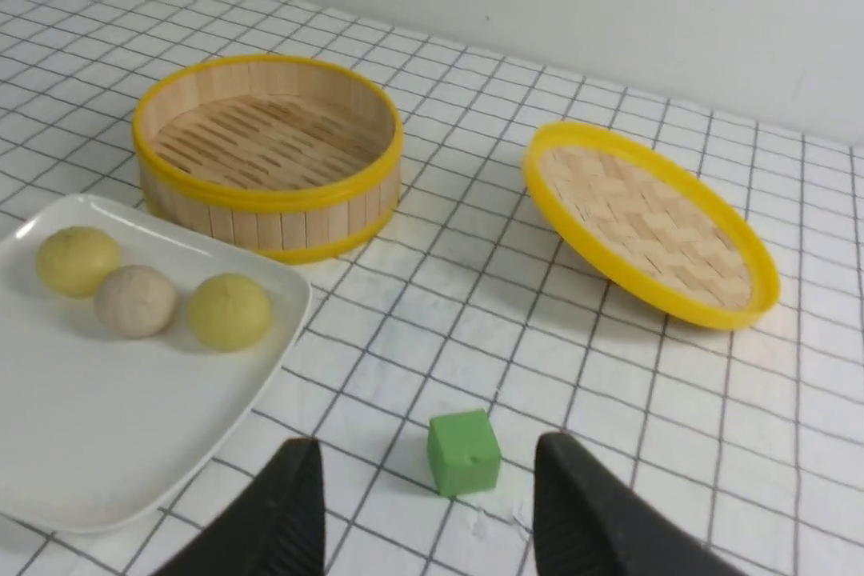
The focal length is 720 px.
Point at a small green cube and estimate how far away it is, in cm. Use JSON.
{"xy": [462, 438], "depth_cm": 42.2}
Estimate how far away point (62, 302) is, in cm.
52.4
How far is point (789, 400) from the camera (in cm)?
51.1
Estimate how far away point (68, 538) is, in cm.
39.7
